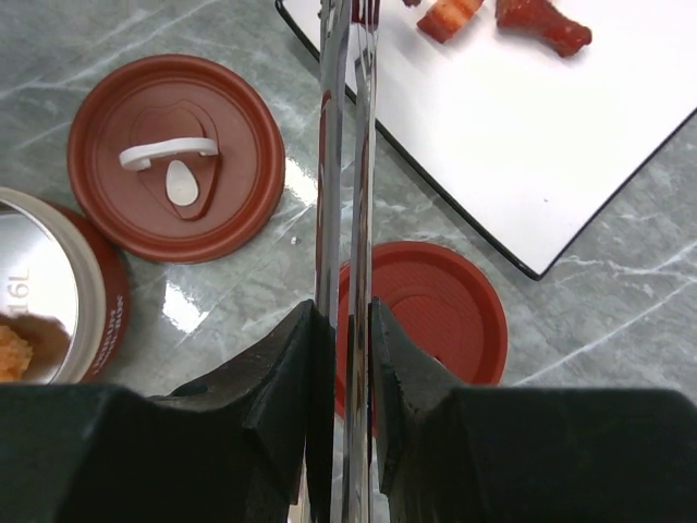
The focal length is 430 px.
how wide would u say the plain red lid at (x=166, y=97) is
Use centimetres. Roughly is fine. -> ~11 centimetres.
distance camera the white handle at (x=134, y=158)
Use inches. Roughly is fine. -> ~8 inches.
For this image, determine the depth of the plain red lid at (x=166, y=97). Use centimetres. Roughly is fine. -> ~23 centimetres.
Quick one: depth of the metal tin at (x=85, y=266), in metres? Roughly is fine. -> ~0.20 metres.
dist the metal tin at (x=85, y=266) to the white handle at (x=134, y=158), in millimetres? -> ~56 millimetres.
